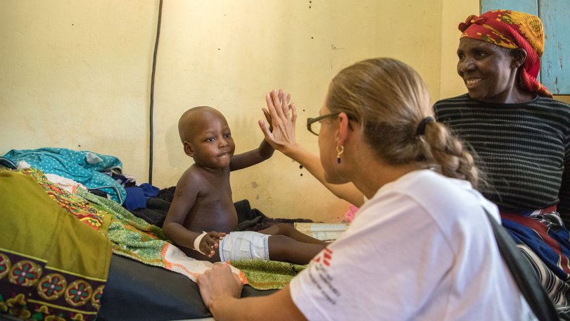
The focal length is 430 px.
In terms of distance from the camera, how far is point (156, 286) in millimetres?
1347

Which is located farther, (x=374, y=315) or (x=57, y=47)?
(x=57, y=47)

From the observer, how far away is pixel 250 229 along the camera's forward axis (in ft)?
7.34

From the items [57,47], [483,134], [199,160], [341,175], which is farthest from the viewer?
[57,47]

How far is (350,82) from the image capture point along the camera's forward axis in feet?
3.25

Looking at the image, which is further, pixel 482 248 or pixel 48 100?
pixel 48 100

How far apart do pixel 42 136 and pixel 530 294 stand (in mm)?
2429

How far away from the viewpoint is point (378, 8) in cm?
270

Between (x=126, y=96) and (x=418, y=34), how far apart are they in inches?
72.0

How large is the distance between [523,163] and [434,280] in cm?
102

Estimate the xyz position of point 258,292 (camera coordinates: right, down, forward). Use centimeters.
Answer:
(-9, 44, 145)

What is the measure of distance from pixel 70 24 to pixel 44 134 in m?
0.62

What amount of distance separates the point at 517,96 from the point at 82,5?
2.22 m

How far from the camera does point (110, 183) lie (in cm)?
219

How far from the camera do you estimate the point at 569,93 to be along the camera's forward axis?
2.28m

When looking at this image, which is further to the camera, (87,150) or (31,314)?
(87,150)

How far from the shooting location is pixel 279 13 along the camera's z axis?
102 inches

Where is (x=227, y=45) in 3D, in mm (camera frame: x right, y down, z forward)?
(-337, -675, 2537)

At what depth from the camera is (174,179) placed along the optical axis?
100 inches

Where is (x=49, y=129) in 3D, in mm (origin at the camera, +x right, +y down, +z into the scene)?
(-1304, -173, 2395)

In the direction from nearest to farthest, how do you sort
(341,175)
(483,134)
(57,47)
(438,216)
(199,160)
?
(438,216) < (341,175) < (483,134) < (199,160) < (57,47)

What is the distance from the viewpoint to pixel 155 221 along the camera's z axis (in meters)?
2.08

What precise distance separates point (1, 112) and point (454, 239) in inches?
96.5
